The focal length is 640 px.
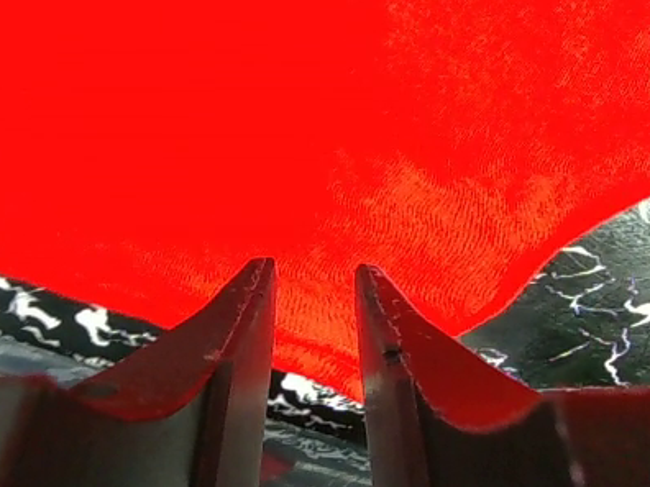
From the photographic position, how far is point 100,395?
73 mm

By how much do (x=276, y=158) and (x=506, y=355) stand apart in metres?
0.126

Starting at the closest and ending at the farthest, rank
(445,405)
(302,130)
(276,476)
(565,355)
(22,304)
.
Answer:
(445,405), (302,130), (22,304), (565,355), (276,476)

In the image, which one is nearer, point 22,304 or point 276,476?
point 22,304

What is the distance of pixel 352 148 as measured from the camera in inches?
6.29

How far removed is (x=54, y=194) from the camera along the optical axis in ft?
0.546

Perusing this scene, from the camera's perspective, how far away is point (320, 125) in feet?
0.505

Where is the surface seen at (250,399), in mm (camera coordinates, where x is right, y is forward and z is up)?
(-12, 104, -25)

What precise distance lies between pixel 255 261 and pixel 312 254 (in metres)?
0.044

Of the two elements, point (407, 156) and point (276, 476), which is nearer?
point (407, 156)

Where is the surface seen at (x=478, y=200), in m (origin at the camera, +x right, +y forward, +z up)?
(0.042, 0.175, 0.012)

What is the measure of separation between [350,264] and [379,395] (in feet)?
0.302

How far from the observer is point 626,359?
0.797 feet

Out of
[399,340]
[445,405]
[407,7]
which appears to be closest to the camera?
[445,405]

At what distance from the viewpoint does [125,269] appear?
0.621 ft

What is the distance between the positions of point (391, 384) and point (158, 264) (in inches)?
4.62

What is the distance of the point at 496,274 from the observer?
196 millimetres

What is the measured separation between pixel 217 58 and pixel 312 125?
0.028 meters

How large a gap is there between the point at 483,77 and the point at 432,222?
4.9 centimetres

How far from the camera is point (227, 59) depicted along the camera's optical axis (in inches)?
5.48

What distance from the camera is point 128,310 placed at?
203mm

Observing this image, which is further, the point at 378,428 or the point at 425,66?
the point at 425,66

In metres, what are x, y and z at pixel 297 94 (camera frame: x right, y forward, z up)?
(-0.006, 0.147, 0.035)
